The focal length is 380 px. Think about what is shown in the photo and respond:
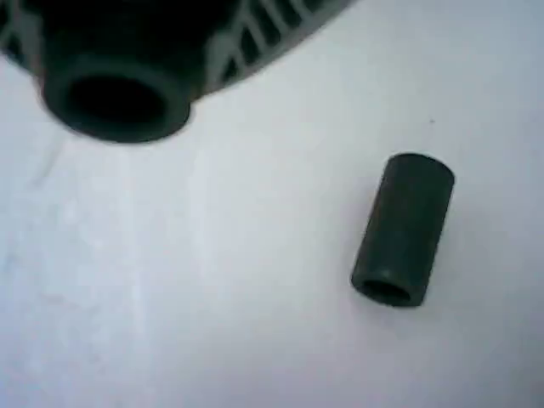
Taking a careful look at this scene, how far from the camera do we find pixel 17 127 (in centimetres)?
24.8

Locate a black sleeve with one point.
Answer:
[115, 103]

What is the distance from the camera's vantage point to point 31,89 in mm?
252

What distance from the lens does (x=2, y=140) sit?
246 millimetres

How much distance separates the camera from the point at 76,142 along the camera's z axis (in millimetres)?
252

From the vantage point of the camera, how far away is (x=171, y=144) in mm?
263
